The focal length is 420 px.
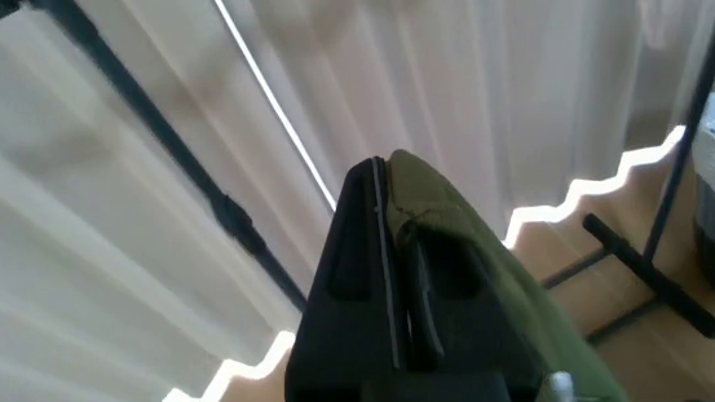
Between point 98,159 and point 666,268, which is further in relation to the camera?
point 666,268

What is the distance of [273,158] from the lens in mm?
808

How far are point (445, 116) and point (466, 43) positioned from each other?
16.8 centimetres

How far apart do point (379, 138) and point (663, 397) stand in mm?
838

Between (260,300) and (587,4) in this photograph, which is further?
(260,300)

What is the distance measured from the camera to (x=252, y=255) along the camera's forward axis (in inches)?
21.32

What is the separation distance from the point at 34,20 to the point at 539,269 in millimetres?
1214

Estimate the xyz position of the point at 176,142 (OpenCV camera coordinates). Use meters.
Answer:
(-0.185, -0.059, 0.422)

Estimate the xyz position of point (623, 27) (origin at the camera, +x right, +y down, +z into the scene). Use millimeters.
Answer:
(569, -371, 888)

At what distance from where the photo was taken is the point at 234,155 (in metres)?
0.789

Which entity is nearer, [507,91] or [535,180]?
[507,91]

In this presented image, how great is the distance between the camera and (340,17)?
2.208ft

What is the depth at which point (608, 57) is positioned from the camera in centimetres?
93.2

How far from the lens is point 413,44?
76.5cm

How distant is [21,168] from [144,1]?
0.343 metres

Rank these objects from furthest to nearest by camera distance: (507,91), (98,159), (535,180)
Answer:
1. (535,180)
2. (507,91)
3. (98,159)

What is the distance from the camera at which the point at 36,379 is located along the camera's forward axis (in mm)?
1012

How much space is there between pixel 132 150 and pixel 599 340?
1.102 m

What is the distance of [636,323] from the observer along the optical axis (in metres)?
1.031

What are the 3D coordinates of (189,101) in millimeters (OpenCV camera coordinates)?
(-281, -166, 688)

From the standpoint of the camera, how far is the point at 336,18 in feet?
2.213

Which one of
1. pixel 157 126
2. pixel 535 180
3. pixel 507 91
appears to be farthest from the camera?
pixel 535 180

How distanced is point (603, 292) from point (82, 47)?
3.981 ft
